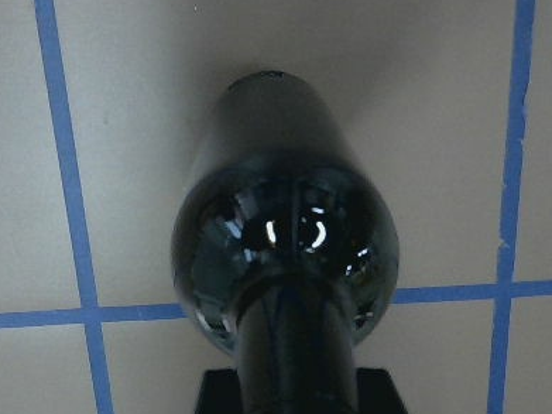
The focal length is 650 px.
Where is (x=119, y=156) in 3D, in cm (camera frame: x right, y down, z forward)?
(-8.4, -2.7, 34.8)

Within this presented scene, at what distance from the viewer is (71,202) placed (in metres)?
0.36

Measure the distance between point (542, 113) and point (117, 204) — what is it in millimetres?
233

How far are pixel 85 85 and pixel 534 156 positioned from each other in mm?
242

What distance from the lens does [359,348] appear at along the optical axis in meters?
0.40

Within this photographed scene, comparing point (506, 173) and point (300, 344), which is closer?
point (300, 344)

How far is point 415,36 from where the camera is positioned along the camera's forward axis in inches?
13.04

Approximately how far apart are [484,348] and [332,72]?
0.631 ft

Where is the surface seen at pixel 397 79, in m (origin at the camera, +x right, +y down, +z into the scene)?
(0.063, -0.066, 0.339)

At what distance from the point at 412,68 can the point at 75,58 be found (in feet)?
0.57

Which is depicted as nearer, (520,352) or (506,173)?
(506,173)

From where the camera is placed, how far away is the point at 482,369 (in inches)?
16.04

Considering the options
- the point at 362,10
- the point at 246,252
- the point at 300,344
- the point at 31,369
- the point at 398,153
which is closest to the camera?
the point at 300,344

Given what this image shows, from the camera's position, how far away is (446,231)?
0.37 meters

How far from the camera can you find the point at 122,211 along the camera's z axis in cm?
35.9

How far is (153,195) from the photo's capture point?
14.05 inches

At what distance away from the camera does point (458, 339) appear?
399mm

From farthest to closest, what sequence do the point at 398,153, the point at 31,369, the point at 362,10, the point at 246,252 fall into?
the point at 31,369 → the point at 398,153 → the point at 362,10 → the point at 246,252

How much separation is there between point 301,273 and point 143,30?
0.20 m

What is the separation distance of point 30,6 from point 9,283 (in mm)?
158

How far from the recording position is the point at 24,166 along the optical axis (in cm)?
34.7

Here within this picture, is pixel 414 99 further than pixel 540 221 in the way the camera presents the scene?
No

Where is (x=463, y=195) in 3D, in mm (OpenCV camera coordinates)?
(103, -6, 365)
